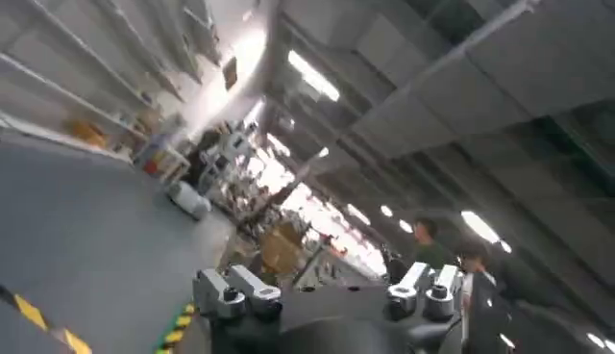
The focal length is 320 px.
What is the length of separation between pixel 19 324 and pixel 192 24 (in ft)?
9.900

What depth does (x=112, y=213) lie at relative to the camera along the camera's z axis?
2339 millimetres

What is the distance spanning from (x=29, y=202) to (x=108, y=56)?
1.612 meters

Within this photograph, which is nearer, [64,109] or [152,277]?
[152,277]

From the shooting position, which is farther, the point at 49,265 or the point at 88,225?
the point at 88,225

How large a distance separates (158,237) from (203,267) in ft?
1.527

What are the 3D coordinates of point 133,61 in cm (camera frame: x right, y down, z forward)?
(-169.5, -115.9, 299.8)

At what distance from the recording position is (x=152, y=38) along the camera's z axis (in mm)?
2906

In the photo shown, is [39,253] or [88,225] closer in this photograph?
[39,253]

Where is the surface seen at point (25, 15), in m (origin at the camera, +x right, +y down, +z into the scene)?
(-1.650, -0.964, 1.826)

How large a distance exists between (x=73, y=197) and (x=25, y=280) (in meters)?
1.162

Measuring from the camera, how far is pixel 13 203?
4.779 feet

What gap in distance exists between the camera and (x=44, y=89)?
7.464 feet

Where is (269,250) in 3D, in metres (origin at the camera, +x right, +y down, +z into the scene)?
(-0.472, 0.757, 3.596)

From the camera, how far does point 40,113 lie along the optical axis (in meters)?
2.402

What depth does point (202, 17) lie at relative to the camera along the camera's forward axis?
294.2 cm

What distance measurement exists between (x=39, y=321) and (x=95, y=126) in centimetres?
269.4

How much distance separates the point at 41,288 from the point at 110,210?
4.533ft

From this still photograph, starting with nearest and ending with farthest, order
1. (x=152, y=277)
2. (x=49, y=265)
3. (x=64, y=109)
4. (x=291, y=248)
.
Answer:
(x=49, y=265) → (x=152, y=277) → (x=64, y=109) → (x=291, y=248)

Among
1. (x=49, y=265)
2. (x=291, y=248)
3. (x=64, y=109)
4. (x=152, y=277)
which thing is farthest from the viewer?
(x=291, y=248)

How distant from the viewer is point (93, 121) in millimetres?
3022

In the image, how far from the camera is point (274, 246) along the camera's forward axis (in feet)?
11.736

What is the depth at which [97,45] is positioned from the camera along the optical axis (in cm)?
246.8
